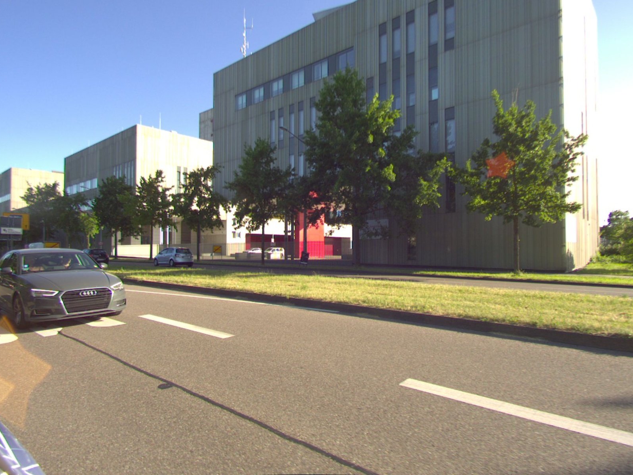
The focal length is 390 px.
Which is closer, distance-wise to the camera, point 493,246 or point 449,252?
point 493,246

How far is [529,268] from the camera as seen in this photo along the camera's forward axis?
26138 millimetres

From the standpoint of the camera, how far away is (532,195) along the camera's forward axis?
19.6 m

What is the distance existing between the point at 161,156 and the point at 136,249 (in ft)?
53.0

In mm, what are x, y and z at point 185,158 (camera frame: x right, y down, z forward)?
(-23833, -13997, 71559)

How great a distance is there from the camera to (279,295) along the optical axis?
979 cm

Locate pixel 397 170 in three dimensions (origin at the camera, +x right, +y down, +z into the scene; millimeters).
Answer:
(5011, -4049, 24664)

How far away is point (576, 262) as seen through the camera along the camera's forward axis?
2746 centimetres

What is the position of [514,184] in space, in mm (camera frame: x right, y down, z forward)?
(10888, -2832, 21910)

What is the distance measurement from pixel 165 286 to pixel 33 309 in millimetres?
5704

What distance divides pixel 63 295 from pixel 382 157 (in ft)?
60.5

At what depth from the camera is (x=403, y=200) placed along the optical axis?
78.3ft

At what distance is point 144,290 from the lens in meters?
12.8

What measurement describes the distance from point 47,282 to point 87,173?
3280 inches

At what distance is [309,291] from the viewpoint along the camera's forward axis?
10443mm

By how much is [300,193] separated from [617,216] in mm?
38794

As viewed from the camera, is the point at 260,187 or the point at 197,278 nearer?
the point at 197,278

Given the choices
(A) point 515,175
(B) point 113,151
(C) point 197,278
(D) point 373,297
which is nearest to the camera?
(D) point 373,297

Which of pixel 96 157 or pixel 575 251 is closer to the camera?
pixel 575 251

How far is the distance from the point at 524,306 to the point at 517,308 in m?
0.15

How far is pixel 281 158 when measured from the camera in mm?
41988

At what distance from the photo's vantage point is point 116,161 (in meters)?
69.9

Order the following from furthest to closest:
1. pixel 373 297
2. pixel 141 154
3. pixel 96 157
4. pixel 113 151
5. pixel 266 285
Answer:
pixel 96 157 > pixel 113 151 > pixel 141 154 > pixel 266 285 > pixel 373 297
